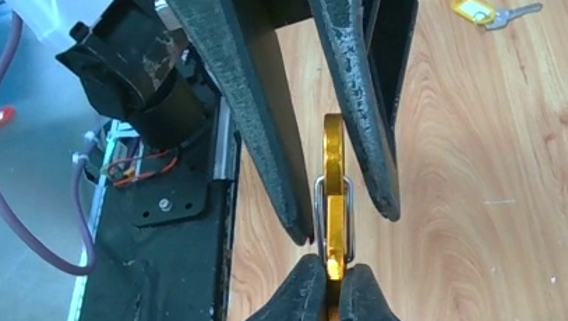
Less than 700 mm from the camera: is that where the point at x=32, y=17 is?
yes
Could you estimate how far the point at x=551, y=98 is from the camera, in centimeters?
approx. 45.6 cm
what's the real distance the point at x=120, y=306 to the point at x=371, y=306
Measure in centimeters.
approx. 42.0 cm
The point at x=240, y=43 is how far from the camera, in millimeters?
approx. 132 mm
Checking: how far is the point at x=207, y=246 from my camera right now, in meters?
approx. 0.495 m
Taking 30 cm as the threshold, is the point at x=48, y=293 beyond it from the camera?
yes
